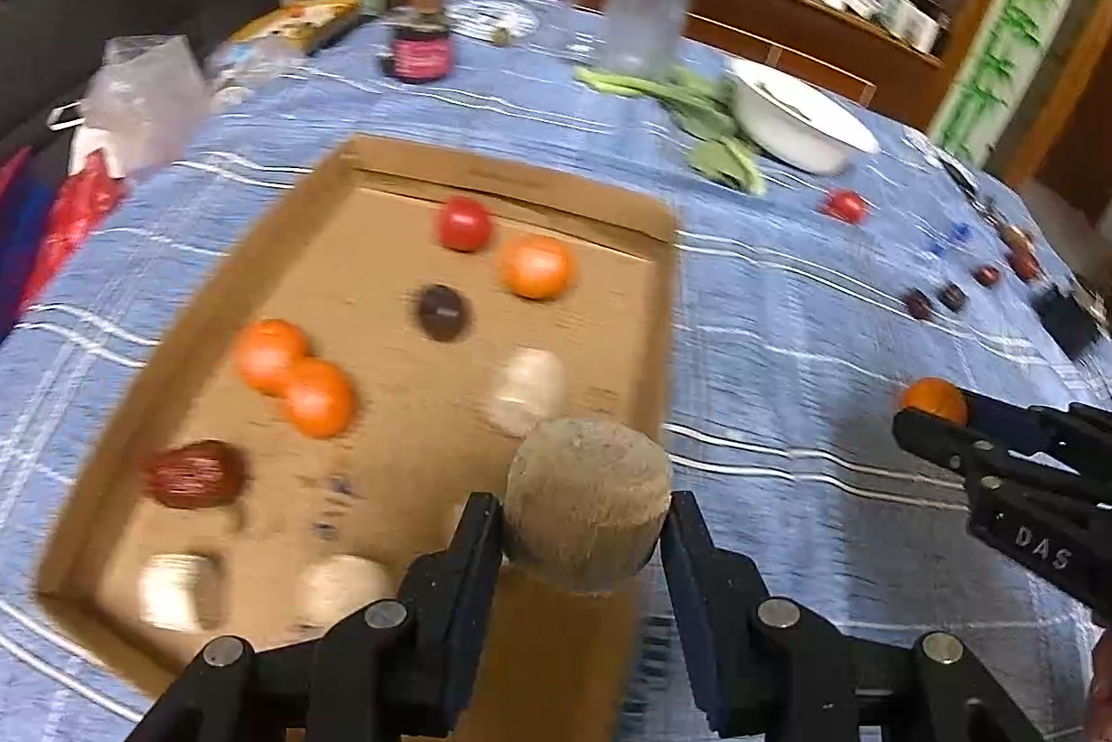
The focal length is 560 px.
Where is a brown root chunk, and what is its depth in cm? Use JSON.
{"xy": [590, 513], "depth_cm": 10.2}
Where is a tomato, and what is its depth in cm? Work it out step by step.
Pixel: (465, 224)
Opposite edges: (438, 216), (492, 234)
Apparent size = √((492 − 438)² + (234 − 216)²) = 57 px
True size ≈ 3.1 cm
Depth = focal length × true size ÷ apparent size = 560 × 3.1 ÷ 57 = 30.5 cm
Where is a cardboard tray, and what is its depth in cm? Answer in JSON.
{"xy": [202, 344], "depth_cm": 21.1}
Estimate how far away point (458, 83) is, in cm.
43.8
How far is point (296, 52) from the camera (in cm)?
82.4
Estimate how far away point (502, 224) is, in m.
0.321
